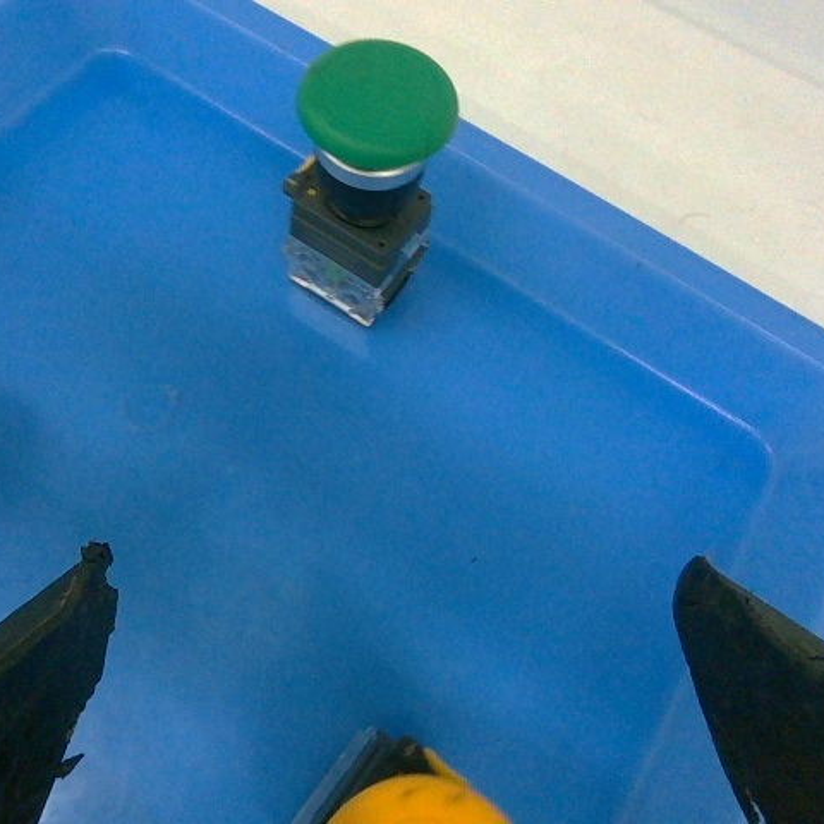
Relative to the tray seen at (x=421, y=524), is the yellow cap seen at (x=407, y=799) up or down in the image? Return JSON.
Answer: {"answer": "down"}
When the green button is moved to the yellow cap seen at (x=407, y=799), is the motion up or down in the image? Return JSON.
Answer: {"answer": "down"}
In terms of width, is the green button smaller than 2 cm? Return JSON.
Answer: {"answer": false}
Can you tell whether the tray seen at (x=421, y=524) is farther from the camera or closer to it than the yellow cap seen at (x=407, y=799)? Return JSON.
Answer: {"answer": "farther"}
